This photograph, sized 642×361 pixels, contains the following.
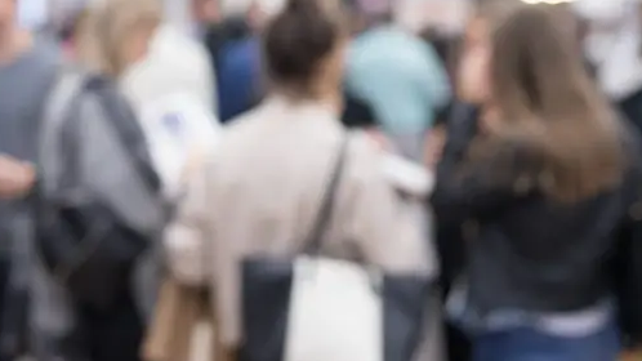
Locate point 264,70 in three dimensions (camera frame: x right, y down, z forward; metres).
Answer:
(-0.12, -0.23, 3.26)

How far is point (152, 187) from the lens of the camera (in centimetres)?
370

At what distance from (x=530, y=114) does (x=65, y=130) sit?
1.15m

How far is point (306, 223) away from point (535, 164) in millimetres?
465

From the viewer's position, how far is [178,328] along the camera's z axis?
3528mm

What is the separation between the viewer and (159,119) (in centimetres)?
404

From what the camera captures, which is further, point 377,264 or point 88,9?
point 88,9

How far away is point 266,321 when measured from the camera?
3.07 m

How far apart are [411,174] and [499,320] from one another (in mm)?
390

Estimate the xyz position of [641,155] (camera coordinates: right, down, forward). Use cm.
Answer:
(67, -5, 327)

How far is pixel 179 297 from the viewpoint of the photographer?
3552 millimetres

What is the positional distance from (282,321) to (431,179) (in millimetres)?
653

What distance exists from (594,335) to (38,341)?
52.3 inches

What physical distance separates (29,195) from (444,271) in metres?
1.08

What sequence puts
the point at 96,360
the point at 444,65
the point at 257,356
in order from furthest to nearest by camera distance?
the point at 444,65
the point at 96,360
the point at 257,356

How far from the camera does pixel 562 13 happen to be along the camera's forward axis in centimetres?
326

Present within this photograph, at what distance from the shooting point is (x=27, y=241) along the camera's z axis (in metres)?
3.84

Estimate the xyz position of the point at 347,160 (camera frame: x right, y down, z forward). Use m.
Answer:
(0.05, -0.04, 3.12)

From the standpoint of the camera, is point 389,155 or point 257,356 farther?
point 389,155

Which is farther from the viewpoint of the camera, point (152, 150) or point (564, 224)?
point (152, 150)

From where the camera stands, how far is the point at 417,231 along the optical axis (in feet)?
10.8

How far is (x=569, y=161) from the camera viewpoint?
3041 millimetres

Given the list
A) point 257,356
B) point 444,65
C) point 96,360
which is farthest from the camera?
point 444,65
